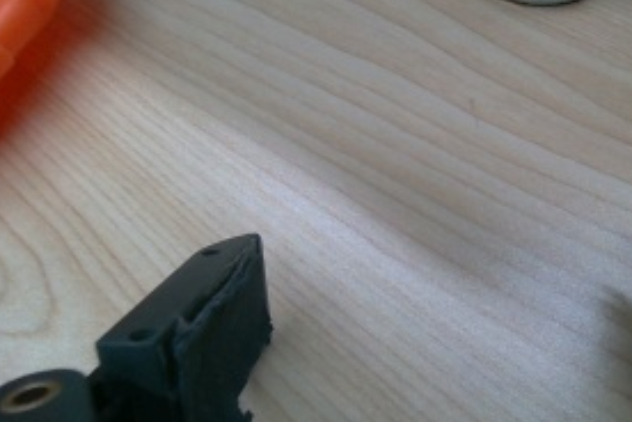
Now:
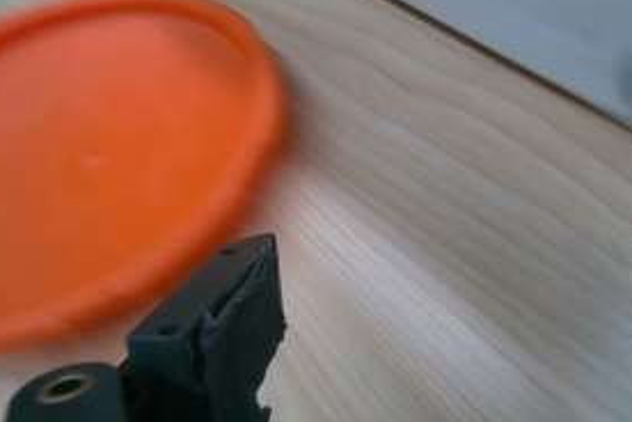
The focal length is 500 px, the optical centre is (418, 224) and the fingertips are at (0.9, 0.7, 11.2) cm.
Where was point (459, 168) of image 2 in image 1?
[296, 35]
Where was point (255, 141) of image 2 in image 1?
out of view
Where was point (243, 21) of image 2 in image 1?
out of view
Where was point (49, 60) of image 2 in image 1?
out of view
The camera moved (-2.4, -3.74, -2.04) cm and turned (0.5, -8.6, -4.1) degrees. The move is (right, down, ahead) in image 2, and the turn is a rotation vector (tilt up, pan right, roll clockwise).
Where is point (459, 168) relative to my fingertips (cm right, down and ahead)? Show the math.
In image 1: (296, 35)
Lens distortion: small
Corrected for the turn = (296, 35) rotated by (-0.5, 8.6, 4.1) degrees = (387, 39)
Parallax in y = 39 - 168 = -129 px
Pixels from centre = 39 - 224 = -185 px
Depth = (focal length · move down - pixels from centre · move ahead) / parallax = (500 · (-3.74) - (-185) · (-2.04)) / (-129) = (-1870 - 377.4) / (-129) = -2247.4 / (-129) = 17.4 cm
Right of the camera = (x - centre x) · depth / focal length = (459 - 418) · 17.4 / 500 = 1.4 cm
Down from the camera = (y - centre y) · depth / focal length = (168 - 224) · 17.4 / 500 = -1.9 cm
From the fingertips = (right, down, depth) - fingertips = (1.4, -1.9, 17.4) - (0.9, 0.7, 11.2) = (0.5, -2.6, 6.2) cm
Between the fingers? no
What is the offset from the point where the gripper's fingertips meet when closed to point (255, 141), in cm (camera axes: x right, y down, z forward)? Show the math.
In image 1: out of view, so can't triangulate
Depth by eye ≈ 16.4 cm
Right of the camera = (x - centre x) · depth / focal length = (255 - 418) · 16.4 / 500 = -5.3 cm
Down from the camera = (y - centre y) · depth / focal length = (141 - 224) · 16.4 / 500 = -2.7 cm
From the fingertips = (right, down, depth) - fingertips = (-5.3, -2.7, 16.4) - (0.9, 0.7, 11.2) = (-6.2, -3.4, 5.2) cm
Between the fingers? no
